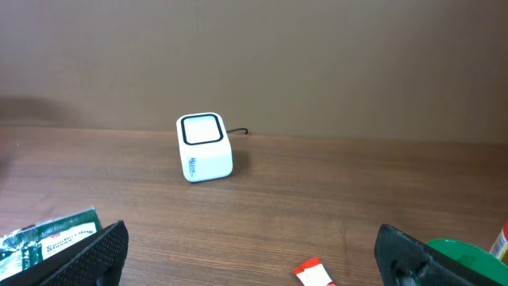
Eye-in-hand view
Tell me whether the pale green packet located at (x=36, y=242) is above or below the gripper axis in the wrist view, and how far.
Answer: down: 17.7 centimetres
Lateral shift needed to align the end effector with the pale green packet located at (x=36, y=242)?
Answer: left: 27.3 centimetres
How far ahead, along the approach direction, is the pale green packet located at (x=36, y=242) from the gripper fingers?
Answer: around 16.6 centimetres
